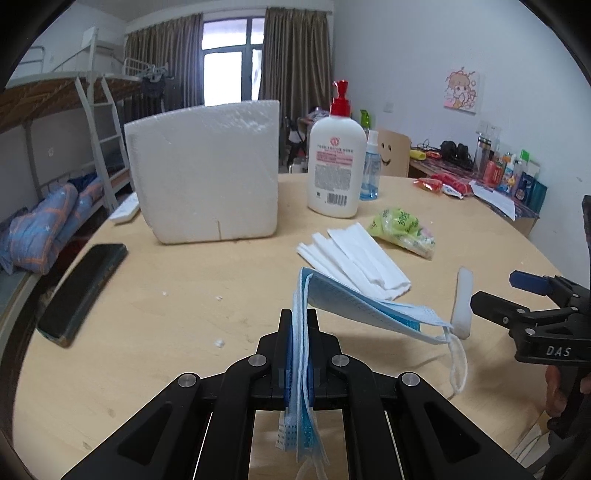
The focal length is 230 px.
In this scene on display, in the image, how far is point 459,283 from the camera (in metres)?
0.21

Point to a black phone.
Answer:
(83, 290)

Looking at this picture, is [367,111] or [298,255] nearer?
[298,255]

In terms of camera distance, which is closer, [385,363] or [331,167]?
[385,363]

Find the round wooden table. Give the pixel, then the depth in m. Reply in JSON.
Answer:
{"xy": [155, 295], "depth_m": 0.194}

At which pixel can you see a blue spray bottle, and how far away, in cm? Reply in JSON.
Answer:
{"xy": [371, 170], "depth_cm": 36.4}

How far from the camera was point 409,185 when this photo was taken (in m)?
0.51

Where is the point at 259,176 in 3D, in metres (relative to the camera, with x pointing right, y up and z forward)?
(-0.041, 0.086, 0.232)

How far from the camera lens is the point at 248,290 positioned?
210mm

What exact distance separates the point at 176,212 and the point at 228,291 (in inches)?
4.65

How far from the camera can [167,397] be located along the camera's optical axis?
53 mm

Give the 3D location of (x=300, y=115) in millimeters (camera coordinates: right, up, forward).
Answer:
(44, 2204, 3044)

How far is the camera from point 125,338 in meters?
0.15

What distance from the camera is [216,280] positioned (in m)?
0.22

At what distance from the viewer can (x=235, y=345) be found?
161mm

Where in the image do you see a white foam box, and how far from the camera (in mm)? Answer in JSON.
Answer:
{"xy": [207, 174], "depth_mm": 218}

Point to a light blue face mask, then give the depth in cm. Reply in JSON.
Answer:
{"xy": [355, 305], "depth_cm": 10.9}

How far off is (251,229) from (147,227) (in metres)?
0.18

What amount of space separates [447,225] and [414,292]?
221 millimetres

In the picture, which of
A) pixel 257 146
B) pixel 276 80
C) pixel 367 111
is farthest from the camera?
pixel 276 80

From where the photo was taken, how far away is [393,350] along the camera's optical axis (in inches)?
6.27

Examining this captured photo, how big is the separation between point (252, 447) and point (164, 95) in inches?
136.37

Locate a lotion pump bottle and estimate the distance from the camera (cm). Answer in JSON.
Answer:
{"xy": [334, 166], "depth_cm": 28.6}
